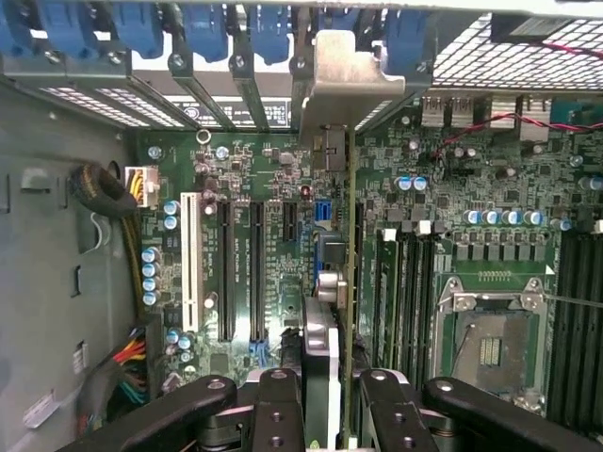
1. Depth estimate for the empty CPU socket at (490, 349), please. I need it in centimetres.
It's about 24.9 cm away.
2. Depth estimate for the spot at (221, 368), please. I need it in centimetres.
It's about 24.4 cm away.
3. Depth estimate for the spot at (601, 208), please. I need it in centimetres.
It's about 24.2 cm away.
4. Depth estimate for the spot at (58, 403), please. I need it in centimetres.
It's about 16.5 cm away.
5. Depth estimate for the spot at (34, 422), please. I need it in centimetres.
It's about 14.9 cm away.
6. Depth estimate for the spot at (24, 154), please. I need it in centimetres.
It's about 14.3 cm away.
